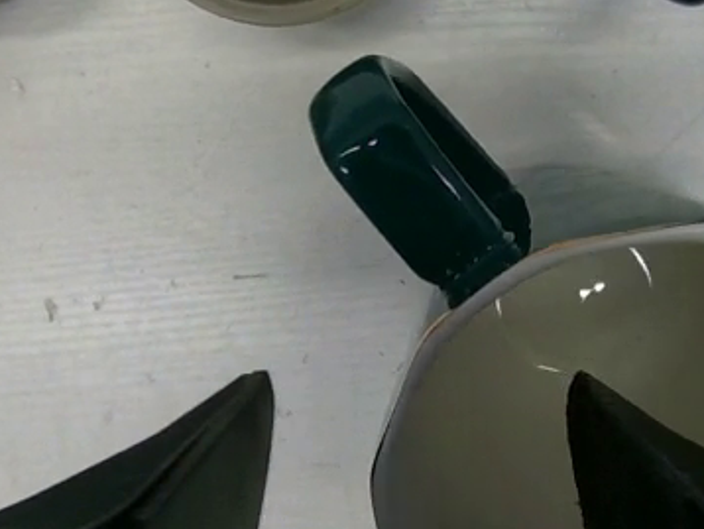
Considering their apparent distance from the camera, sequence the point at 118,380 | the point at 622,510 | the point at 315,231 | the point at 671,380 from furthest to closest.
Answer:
1. the point at 118,380
2. the point at 315,231
3. the point at 671,380
4. the point at 622,510

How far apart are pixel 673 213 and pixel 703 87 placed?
34mm

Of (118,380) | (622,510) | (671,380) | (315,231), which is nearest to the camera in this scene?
(622,510)

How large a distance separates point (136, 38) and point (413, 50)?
0.075m

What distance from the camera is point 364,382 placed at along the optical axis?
0.758 feet

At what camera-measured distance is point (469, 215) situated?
11.2cm

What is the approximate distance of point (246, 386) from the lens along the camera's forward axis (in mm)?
131

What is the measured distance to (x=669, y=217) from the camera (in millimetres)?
205

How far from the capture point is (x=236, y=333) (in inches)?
9.16

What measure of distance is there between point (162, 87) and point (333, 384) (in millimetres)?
97

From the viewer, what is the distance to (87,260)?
23.4 centimetres

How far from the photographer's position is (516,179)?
20.8 cm

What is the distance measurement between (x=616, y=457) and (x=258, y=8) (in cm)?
10.8

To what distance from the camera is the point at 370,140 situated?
112mm

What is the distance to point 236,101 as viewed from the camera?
21.5cm

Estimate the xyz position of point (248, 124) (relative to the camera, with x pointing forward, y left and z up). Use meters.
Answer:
(0.216, 0.028, 0.038)

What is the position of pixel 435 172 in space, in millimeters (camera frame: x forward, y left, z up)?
(111, -12, 13)

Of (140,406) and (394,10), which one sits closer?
(394,10)

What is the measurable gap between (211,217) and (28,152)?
5.5 cm

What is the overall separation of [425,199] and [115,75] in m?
0.136

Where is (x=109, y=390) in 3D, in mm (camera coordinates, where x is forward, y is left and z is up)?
(244, 74, -39)

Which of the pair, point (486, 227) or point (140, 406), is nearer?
point (486, 227)

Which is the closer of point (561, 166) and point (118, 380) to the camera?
point (561, 166)
